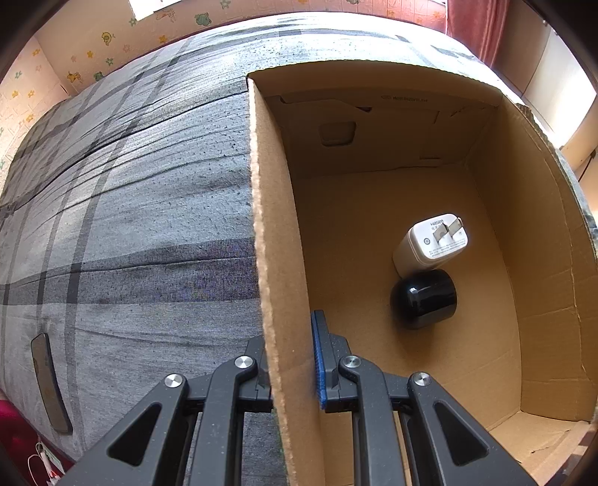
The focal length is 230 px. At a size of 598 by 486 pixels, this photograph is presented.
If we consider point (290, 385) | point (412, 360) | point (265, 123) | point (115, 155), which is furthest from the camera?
point (115, 155)

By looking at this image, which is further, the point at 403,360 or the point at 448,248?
the point at 403,360

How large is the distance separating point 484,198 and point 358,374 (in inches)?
9.09

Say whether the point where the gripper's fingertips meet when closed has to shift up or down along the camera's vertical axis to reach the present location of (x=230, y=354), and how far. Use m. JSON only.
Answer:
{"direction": "down", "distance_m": 0.038}

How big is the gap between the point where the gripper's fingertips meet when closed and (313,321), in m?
0.025

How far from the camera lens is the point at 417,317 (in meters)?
0.126

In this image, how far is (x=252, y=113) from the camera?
0.091 meters

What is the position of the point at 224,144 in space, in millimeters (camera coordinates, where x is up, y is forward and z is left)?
(131, 235, 82)

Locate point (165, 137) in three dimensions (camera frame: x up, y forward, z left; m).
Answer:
(0.173, 0.260, 0.185)

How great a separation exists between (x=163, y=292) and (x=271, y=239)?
0.156 metres

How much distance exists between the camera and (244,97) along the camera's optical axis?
267mm

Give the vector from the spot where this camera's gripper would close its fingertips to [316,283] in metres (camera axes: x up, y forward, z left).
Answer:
(0.016, 0.041, -0.016)

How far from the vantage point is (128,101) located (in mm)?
335

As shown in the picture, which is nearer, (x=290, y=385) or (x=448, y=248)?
(x=290, y=385)

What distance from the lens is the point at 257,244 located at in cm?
6.9

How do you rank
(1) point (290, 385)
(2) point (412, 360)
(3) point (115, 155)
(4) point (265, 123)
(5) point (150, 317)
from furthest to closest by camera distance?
(3) point (115, 155), (5) point (150, 317), (2) point (412, 360), (4) point (265, 123), (1) point (290, 385)

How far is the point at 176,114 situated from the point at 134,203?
0.175 metres

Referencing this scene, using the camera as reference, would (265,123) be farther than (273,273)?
Yes

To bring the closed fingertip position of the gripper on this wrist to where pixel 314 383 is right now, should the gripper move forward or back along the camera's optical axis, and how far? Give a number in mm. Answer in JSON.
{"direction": "back", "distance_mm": 49}

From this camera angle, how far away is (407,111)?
0.138 m

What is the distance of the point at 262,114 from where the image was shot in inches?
4.06

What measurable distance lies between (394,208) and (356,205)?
0.035 m

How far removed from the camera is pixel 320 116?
5.62 inches

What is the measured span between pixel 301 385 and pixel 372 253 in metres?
0.131

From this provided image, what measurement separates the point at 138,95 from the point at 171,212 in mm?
426

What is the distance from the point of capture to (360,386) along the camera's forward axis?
0.212 ft

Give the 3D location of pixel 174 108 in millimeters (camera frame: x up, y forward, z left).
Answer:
(253, 290, 204)
